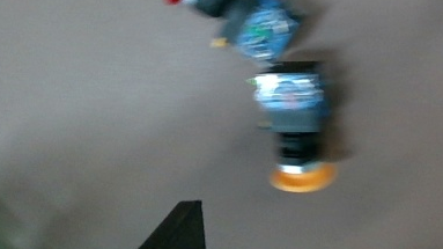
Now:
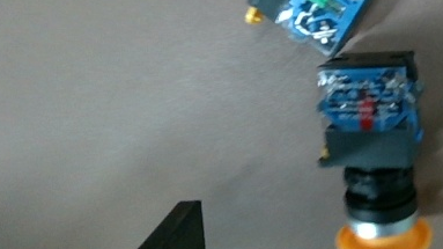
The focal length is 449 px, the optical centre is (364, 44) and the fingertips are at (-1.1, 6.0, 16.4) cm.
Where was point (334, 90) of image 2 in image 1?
[271, 87]
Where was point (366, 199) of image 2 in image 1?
[293, 151]
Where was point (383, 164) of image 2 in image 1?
[304, 130]
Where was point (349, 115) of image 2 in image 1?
[281, 102]
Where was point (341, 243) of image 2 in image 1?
[276, 177]
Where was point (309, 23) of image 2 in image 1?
[257, 48]
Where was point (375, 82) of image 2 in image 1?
[297, 83]
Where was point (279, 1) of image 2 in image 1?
[236, 34]
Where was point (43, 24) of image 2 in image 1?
[71, 40]
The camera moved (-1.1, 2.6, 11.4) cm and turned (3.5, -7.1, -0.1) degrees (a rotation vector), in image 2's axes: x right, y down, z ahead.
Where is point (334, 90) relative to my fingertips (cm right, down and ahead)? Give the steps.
In image 1: (271, 87)
Lens distortion: small
Corrected for the turn = (271, 87) rotated by (-3.5, 7.1, 0.1) degrees = (327, 114)
Parallax in y = 114 - 90 = 24 px
Pixels from centre = 114 - 44 = 70 px
Depth = (focal length × move down - pixels from centre × move ahead) / parallax = (449 × 2.6 - 70 × 11.4) / 24 = (1167.4 - 798) / 24 = 369.4 / 24 = 15.4 cm
Right of the camera = (x - centre x) × depth / focal length = (334 - 364) × 15.4 / 449 = -1.0 cm
Down from the camera = (y - centre y) × depth / focal length = (90 - 44) × 15.4 / 449 = 1.6 cm
From the fingertips = (right, down, depth) - fingertips = (-1.0, 1.6, 15.4) - (-1.1, 6.0, 16.4) = (0.1, -4.4, -1.0) cm
Would closing now pinch that exact spot? no
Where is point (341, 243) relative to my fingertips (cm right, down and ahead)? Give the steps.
In image 1: (276, 177)
Lens distortion: small
Corrected for the turn = (276, 177) rotated by (-3.5, 7.1, 0.1) degrees = (331, 205)
Parallax in y = 205 - 243 = -38 px
Pixels from centre = 205 - 44 = 161 px
Depth = (focal length × move down - pixels from centre × move ahead) / parallax = (449 × 2.6 - 161 × 11.4) / (-38) = (1167.4 - 1835.4) / (-38) = -668 / (-38) = 17.6 cm
Right of the camera = (x - centre x) × depth / focal length = (341 - 364) × 17.6 / 449 = -0.9 cm
Down from the camera = (y - centre y) × depth / focal length = (243 - 44) × 17.6 / 449 = 7.8 cm
From the fingertips = (right, down, depth) - fingertips = (-0.9, 7.8, 17.6) - (-1.1, 6.0, 16.4) = (0.2, 1.8, 1.2) cm
Would closing now pinch that exact spot? no
